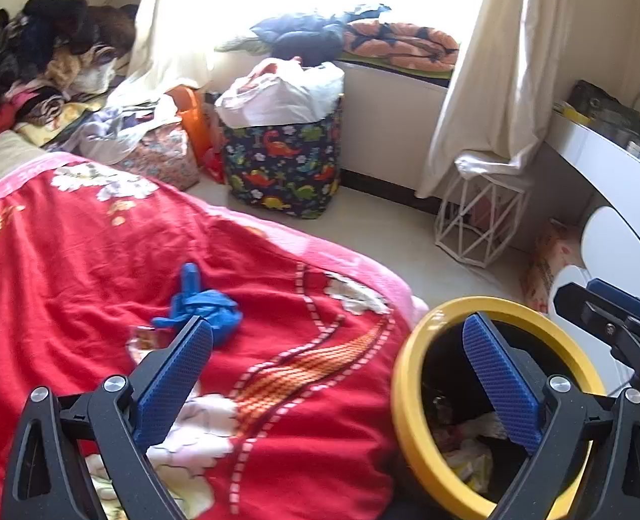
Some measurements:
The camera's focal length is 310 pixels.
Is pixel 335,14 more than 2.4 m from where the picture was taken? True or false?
false
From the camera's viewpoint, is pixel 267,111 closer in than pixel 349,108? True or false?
true
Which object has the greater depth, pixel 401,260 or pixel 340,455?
pixel 401,260
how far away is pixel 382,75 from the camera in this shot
roughly 1.187 m
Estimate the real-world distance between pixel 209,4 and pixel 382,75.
roughly 1.041 m
